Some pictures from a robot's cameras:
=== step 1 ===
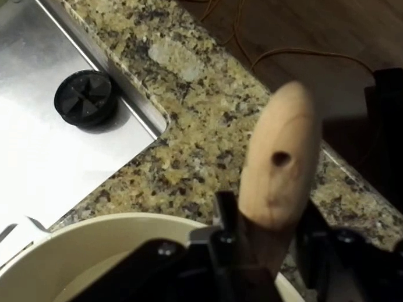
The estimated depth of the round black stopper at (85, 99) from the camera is 57.6 cm.
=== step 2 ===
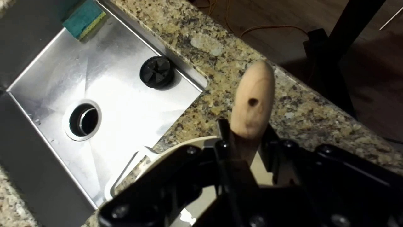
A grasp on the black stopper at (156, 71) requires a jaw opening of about 8.7 cm.
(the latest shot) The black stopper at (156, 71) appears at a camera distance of 56.7 cm.
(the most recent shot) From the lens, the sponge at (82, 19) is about 65.2 cm away.
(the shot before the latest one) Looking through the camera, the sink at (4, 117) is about 62.5 cm away.
